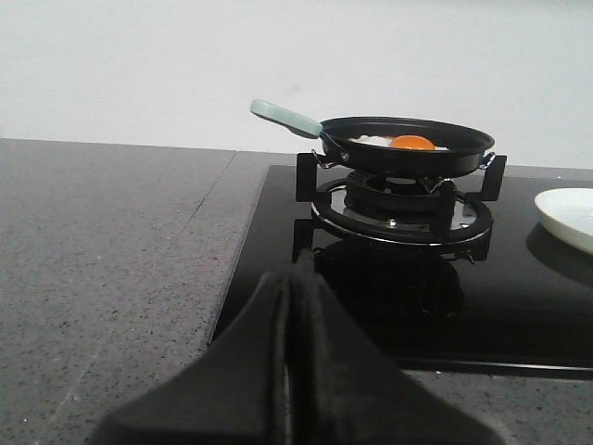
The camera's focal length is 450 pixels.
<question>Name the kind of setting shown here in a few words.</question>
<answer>A stovetop set in a speckled grey countertop</answer>
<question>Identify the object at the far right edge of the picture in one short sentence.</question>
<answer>It is a white, rounded dish, partly cut off by the edge of the photo.</answer>
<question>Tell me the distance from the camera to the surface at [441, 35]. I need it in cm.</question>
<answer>66.9 centimeters</answer>
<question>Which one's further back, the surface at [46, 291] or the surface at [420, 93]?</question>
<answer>the surface at [420, 93]</answer>
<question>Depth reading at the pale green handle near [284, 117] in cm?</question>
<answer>35.5 centimeters</answer>
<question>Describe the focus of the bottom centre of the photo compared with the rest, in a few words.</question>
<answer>Dark and blurry, unlike the sharper rest</answer>
